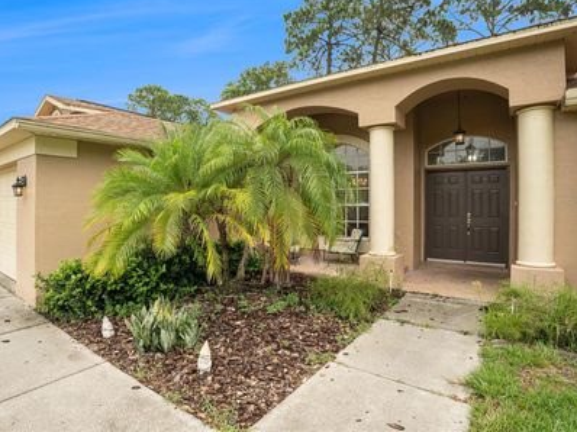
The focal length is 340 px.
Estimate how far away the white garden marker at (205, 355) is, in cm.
340.0
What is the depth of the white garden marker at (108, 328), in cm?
439.8
